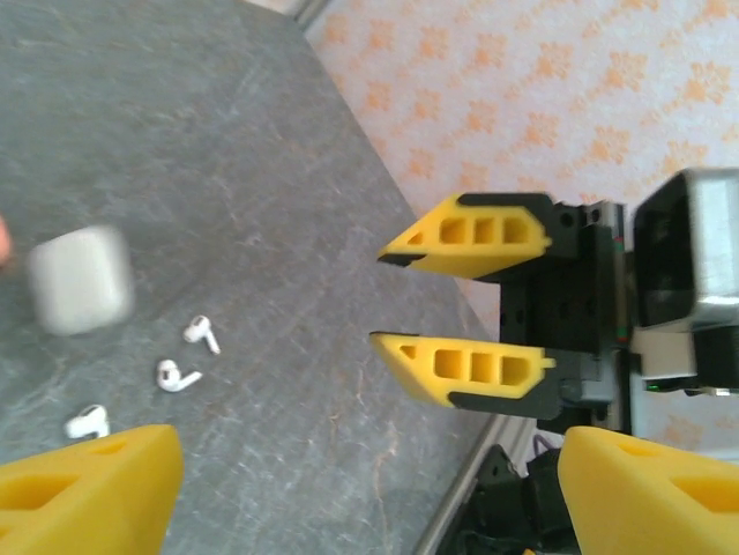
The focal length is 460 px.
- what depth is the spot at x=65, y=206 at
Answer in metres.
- 0.33 metres
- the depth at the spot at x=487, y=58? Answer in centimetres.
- 68 centimetres
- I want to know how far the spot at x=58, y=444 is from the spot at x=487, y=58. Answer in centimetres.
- 70 centimetres
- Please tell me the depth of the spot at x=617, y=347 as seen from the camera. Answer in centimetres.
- 17 centimetres
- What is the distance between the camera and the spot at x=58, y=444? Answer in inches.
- 10 inches
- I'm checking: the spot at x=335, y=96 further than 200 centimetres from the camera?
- no
